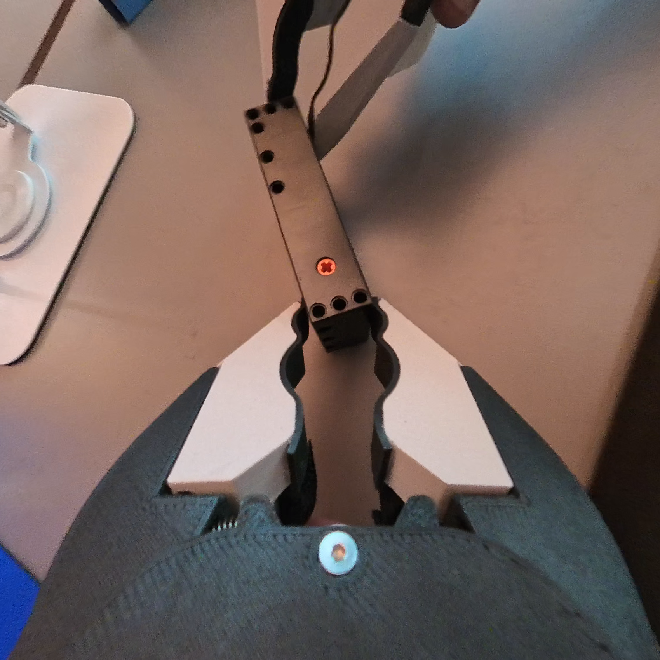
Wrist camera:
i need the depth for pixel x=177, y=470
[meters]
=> That's 0.066 meters.
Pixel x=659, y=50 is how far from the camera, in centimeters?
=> Close to 15.0 centimeters.
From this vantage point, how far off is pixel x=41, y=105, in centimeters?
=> The camera is 28.9 centimeters from pixel x=41, y=105.
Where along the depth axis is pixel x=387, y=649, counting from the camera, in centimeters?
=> About 3.9 centimeters.
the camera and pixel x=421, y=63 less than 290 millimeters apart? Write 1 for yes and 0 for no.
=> 1
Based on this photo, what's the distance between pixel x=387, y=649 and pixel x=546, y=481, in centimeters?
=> ~4.4 centimeters
